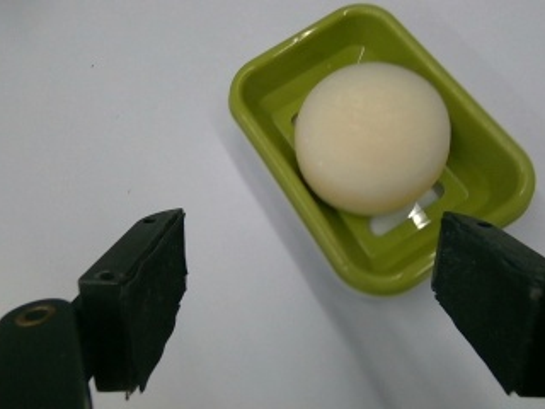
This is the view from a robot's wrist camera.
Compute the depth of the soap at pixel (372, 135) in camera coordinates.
Roughly 15.3 cm.
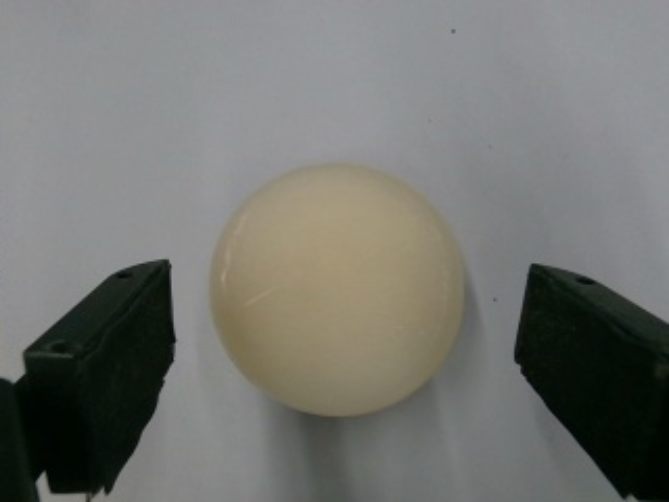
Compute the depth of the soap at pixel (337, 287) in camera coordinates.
Roughly 10.8 cm.
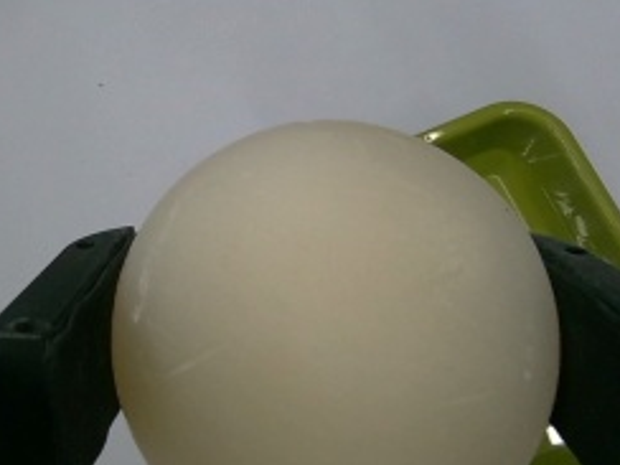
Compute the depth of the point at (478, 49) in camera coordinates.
Roughly 23.7 cm.
